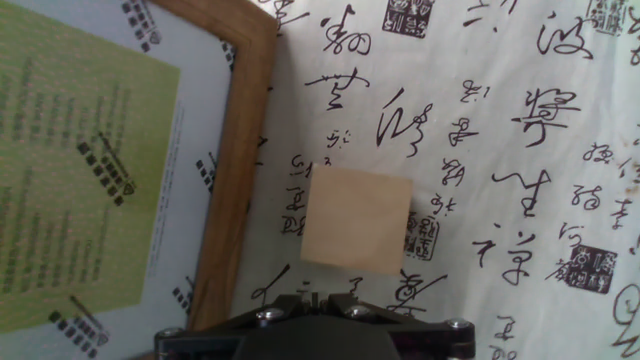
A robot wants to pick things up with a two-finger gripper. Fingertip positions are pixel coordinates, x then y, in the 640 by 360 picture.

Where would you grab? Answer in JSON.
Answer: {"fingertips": [[294, 207], [418, 227]]}

